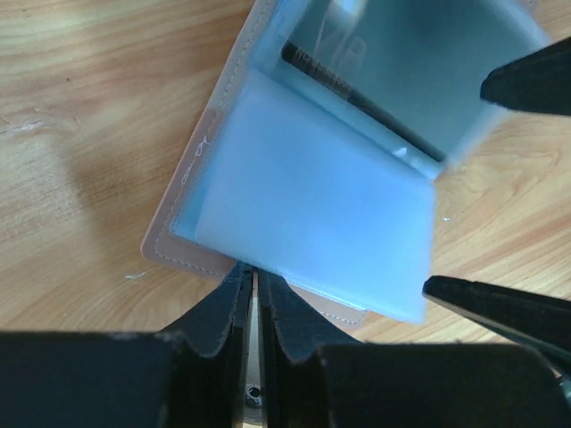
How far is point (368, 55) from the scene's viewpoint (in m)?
0.13

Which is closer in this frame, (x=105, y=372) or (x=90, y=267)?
(x=105, y=372)

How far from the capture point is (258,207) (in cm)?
13.7

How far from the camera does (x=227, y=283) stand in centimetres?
11.2

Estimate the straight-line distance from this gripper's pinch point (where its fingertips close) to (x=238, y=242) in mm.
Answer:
14

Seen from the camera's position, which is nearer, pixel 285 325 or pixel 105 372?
pixel 105 372

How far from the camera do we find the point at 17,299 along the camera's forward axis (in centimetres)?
12.4

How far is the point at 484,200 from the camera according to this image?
0.20m

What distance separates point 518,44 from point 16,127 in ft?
0.59

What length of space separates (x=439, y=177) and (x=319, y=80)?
81 millimetres

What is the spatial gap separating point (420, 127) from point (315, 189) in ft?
0.16

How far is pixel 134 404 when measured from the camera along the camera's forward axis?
2.9 centimetres

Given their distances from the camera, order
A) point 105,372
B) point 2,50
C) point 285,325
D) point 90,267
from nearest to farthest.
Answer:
point 105,372 → point 285,325 → point 2,50 → point 90,267

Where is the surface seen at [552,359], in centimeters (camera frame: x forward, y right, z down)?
(8.8, 5.9, 3.2)

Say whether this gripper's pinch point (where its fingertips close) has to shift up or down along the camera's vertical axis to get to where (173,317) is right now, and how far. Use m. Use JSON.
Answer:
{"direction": "down", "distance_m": 0.022}

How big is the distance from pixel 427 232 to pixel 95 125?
0.435 ft

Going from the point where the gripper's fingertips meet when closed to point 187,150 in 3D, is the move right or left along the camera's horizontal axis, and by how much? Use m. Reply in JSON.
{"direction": "left", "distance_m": 0.021}

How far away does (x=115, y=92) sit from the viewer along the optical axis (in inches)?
4.64

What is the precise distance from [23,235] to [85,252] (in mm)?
20

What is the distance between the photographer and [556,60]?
103 millimetres

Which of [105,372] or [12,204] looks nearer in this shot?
[105,372]

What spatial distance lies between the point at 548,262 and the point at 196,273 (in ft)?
0.67

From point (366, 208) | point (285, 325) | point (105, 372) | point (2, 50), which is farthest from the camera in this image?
point (366, 208)

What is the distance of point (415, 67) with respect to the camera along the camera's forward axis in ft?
0.46

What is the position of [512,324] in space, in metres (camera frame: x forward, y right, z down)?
(0.085, 0.048, 0.023)

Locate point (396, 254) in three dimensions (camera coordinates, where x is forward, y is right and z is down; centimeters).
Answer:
(15.9, 4.4, 1.6)

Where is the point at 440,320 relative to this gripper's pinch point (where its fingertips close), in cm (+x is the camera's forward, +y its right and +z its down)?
(6.2, 9.5, 3.8)
